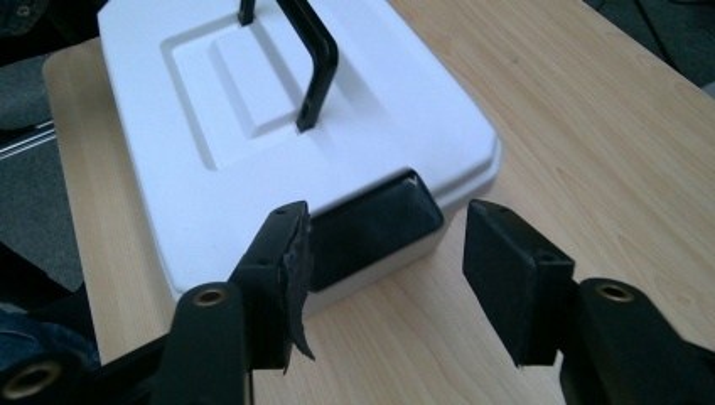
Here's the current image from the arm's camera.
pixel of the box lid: (253, 127)
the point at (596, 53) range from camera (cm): 40
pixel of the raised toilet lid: no raised toilet lid visible
